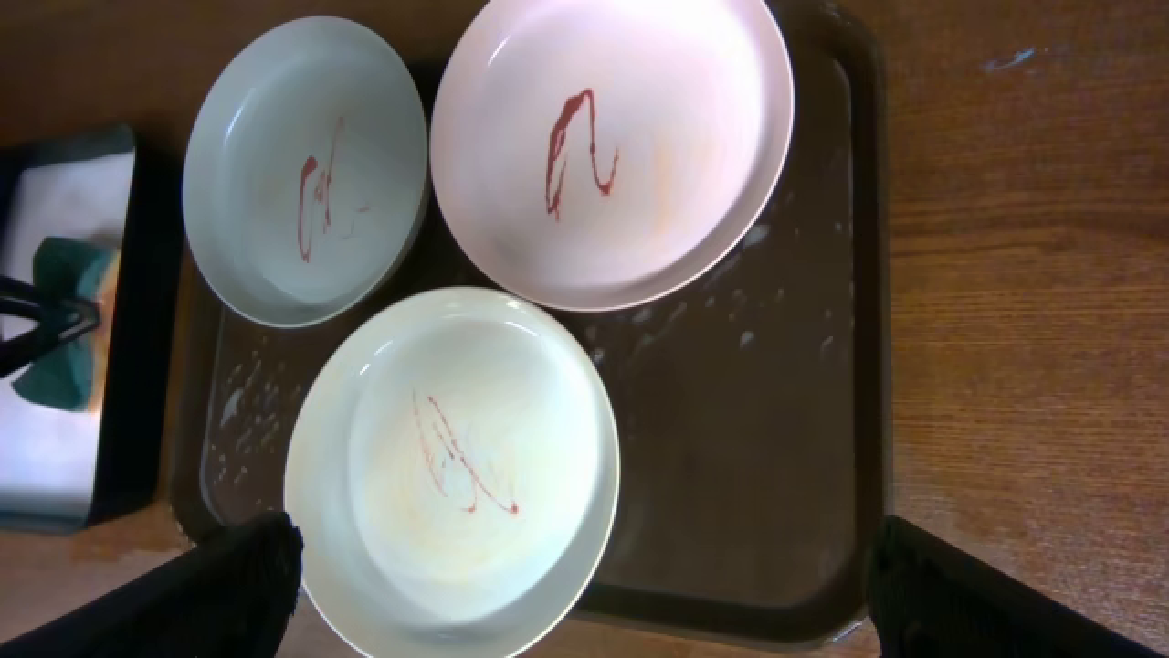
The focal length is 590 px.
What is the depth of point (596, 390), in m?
0.287
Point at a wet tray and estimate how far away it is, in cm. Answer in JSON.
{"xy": [744, 364], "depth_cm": 28.2}
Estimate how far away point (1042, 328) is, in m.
0.247
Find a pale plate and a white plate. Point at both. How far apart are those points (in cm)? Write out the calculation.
Pale plate: at (614, 106), depth: about 31.2 cm
White plate: at (452, 474), depth: about 31.6 cm
Offset in the image plane: about 21.3 cm
Depth offset = 31.6 - 31.2 = 0.4 cm
Total distance = sqrt(offset in the image plane^2 + depth offset^2) = sqrt(21.3^2 + 0.4^2) = 21.3 cm
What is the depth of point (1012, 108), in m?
0.265
